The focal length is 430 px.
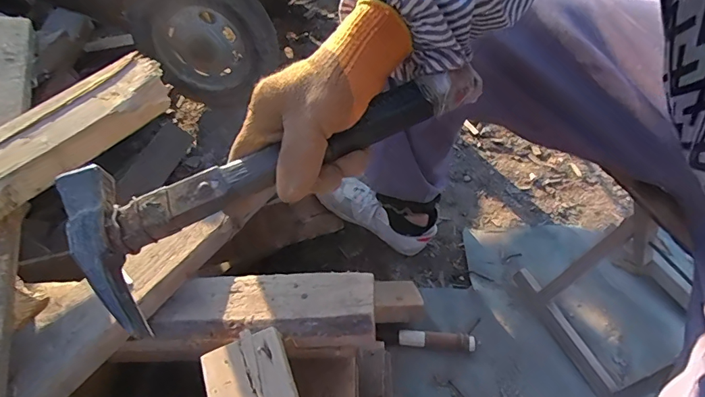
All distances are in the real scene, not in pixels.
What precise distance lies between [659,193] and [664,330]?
1.503 feet

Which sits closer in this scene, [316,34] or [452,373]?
[452,373]

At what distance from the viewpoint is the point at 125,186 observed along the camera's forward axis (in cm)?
102.7

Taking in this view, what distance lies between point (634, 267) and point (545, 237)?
16.0 cm

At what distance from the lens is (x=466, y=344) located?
30.10 inches

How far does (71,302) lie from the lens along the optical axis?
485 millimetres

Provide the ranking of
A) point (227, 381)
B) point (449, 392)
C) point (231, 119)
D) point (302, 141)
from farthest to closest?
1. point (231, 119)
2. point (449, 392)
3. point (227, 381)
4. point (302, 141)

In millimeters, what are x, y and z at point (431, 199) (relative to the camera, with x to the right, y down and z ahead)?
(139, 2, 753)

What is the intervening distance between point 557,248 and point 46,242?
109.6 centimetres

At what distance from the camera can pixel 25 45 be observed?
588mm

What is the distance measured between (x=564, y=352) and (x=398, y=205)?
1.247 ft

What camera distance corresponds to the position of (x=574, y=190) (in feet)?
3.120

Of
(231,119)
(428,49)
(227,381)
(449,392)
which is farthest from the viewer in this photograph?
(231,119)

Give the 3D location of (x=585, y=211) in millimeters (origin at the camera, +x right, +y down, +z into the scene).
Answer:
(496, 28, 911)

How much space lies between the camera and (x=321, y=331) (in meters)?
0.508

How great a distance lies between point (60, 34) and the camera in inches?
32.48

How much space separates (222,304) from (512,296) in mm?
539

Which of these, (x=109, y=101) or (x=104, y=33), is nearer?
(x=109, y=101)

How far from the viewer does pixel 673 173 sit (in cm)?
39.3

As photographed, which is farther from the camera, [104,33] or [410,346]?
[104,33]

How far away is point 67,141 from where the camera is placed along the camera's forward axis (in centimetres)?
43.8

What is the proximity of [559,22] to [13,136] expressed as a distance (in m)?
0.577

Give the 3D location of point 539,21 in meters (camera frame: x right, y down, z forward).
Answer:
(0.197, -0.186, 0.451)
